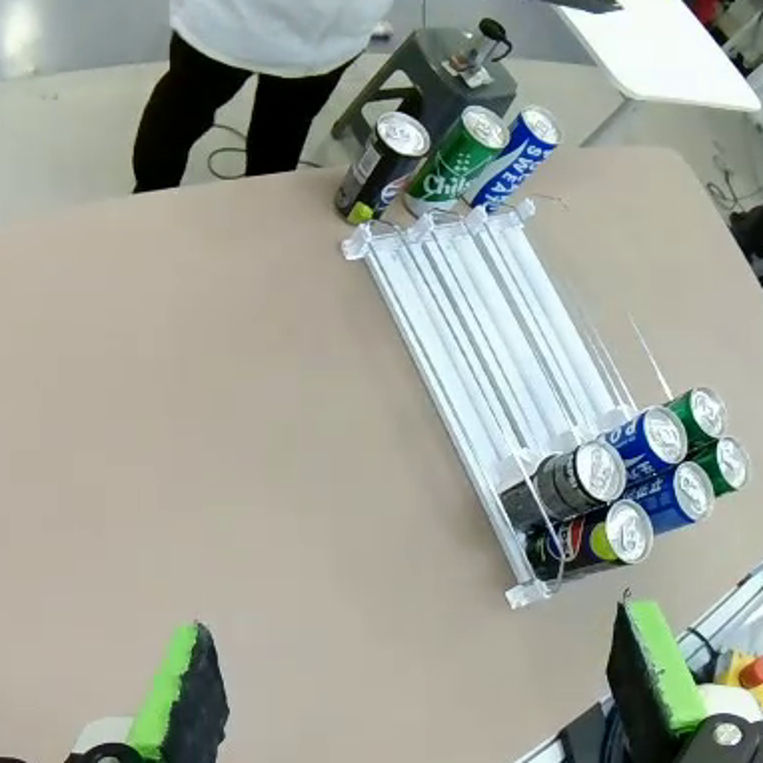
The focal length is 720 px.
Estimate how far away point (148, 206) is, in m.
0.611
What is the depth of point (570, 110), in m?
2.598
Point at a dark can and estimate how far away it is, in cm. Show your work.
Position in the image: (576, 480)
Endpoints: (551, 455), (575, 517)
Size in pixels = sqrt((575 - 551)^2 + (517 - 455)^2) = 66 px
Real size: about 5.4 cm
Depth = focal length * real size / size in pixels = 720 * 5.4 / 66 = 58.9 cm
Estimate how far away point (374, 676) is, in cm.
55.6
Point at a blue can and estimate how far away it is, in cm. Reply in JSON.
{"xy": [532, 134], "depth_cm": 68.3}
